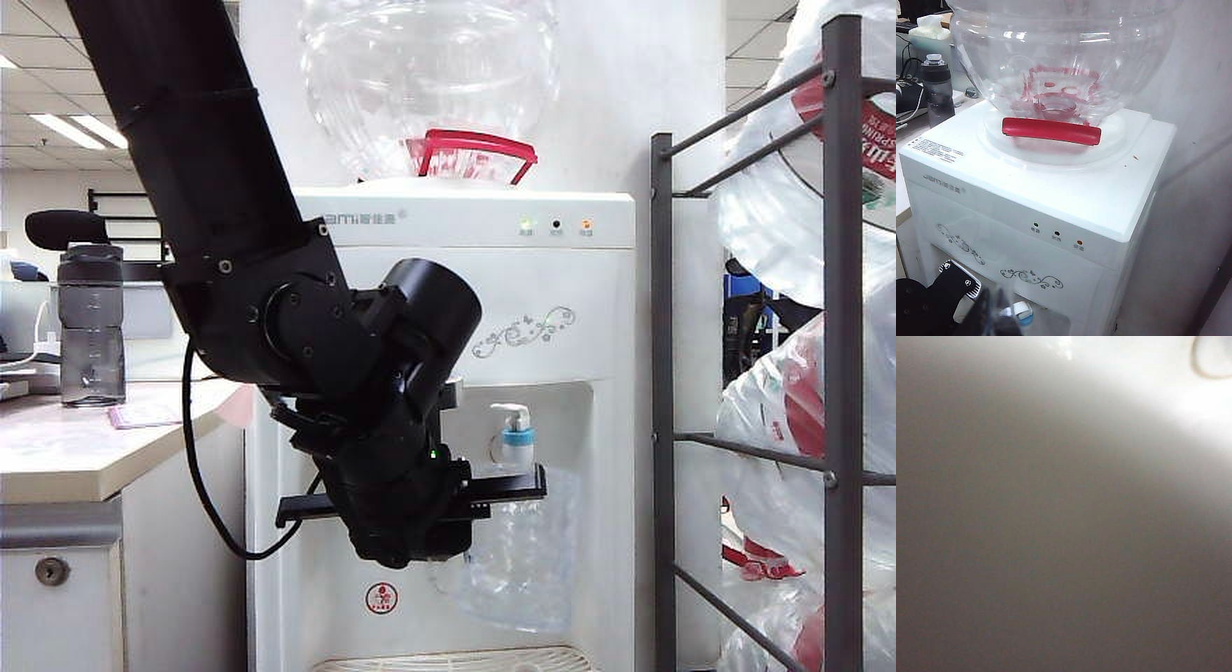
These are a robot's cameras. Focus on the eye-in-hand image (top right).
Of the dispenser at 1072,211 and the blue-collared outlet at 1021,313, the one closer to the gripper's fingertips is the dispenser.
